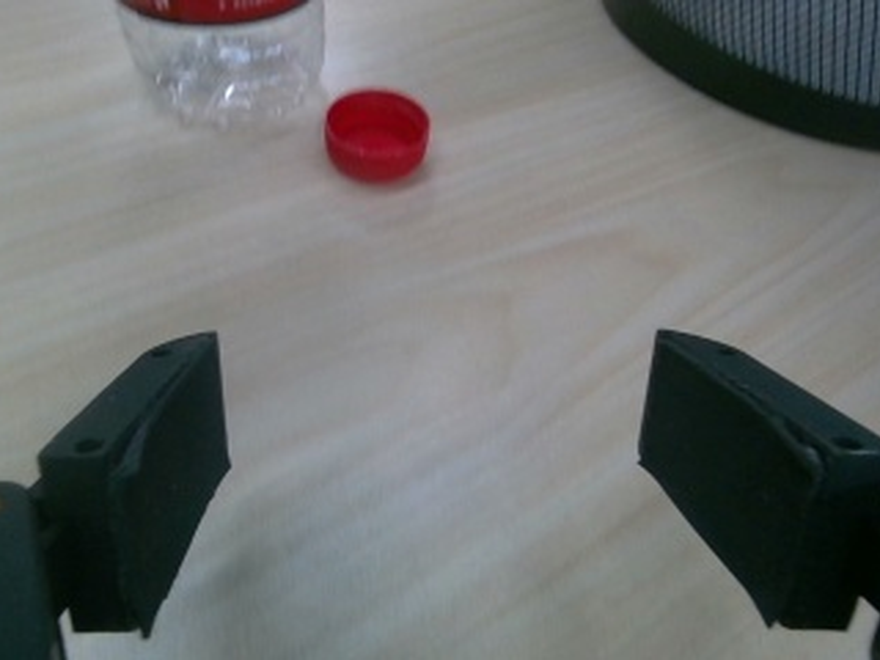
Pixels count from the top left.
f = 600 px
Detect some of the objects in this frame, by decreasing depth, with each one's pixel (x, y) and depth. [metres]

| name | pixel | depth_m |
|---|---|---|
| red bottle cap | [369, 136] | 0.194 |
| clear plastic bottle | [215, 61] | 0.177 |

